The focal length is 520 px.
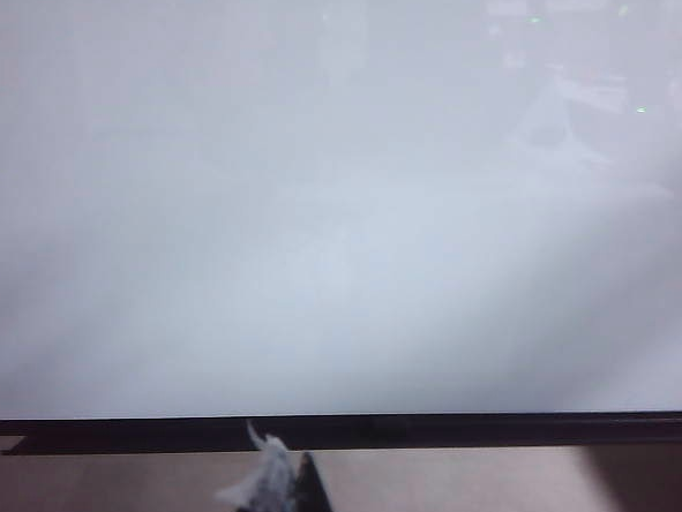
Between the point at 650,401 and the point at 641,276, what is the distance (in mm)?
130

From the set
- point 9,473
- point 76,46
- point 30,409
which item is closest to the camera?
point 76,46

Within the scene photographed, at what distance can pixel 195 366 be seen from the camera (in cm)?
45.2

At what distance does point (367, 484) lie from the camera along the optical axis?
49.24 inches

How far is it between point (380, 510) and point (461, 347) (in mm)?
898

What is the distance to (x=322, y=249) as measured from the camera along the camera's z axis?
0.405 m

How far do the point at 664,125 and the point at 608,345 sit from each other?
0.184 meters

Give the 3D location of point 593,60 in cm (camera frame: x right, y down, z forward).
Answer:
(16.7, -12.9, 35.0)

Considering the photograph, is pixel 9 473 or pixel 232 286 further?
pixel 9 473

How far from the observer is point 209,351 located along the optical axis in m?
0.446

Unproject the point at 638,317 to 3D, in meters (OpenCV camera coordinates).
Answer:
(0.247, 0.051, 0.436)

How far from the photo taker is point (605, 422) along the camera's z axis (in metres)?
0.473

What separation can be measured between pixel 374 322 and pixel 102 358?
235 mm

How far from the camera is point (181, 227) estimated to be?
398mm

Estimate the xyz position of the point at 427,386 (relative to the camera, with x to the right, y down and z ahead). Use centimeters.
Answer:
(7.5, 11.4, 45.5)

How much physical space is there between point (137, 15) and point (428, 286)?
0.917ft

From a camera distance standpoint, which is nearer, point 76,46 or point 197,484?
point 76,46

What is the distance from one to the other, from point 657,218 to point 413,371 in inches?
8.86

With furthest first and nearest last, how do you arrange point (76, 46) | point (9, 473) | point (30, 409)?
1. point (9, 473)
2. point (30, 409)
3. point (76, 46)

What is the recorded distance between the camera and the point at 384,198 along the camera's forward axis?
15.30 inches

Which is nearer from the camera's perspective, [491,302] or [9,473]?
[491,302]

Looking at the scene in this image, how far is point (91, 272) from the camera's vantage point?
1.359 feet

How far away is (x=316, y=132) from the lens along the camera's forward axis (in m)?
0.369
